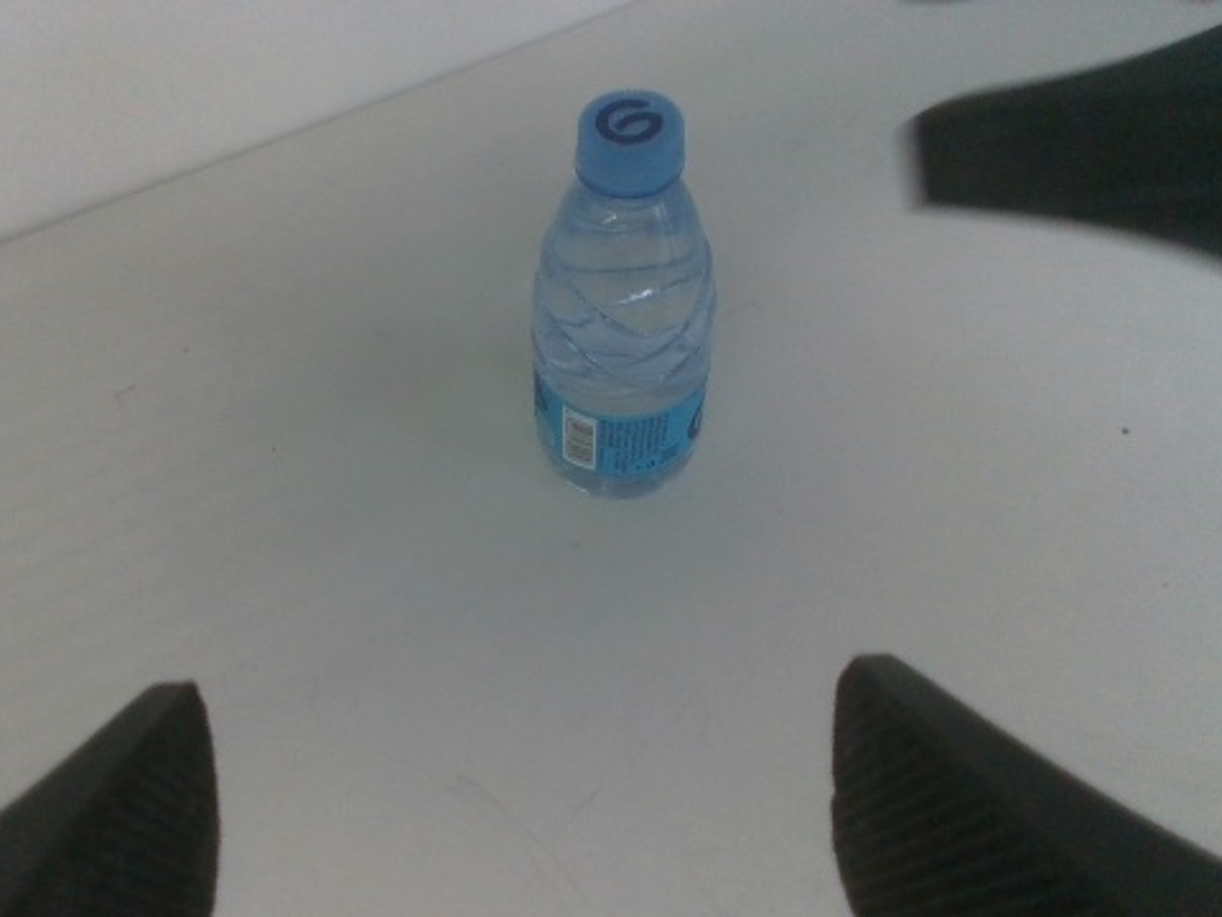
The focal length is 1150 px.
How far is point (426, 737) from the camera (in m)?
0.402
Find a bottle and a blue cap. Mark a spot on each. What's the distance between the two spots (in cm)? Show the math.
Bottle: at (627, 278), depth ≈ 35.7 cm
Blue cap: at (632, 126), depth ≈ 33.1 cm
Difference in the image plane ≈ 4.0 cm
Depth difference = 35.7 - 33.1 = 2.6 cm
Total distance = √(difference in the image plane² + depth difference²) = √(4.0² + 2.6²) = 4.8 cm
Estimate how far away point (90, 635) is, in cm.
43.7
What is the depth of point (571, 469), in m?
0.446
